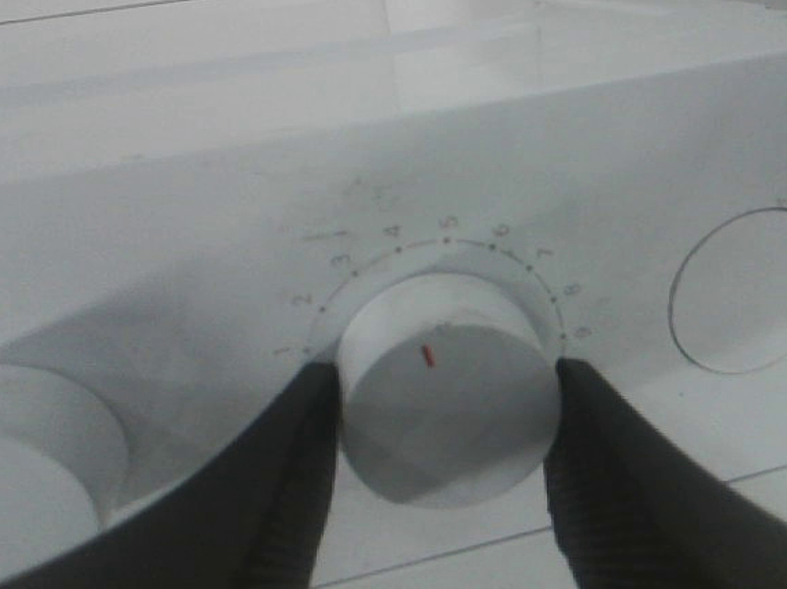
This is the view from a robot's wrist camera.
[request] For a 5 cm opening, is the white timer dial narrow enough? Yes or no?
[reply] yes
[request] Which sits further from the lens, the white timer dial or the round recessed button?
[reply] the round recessed button
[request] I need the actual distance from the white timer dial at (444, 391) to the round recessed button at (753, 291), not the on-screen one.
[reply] about 6.7 cm
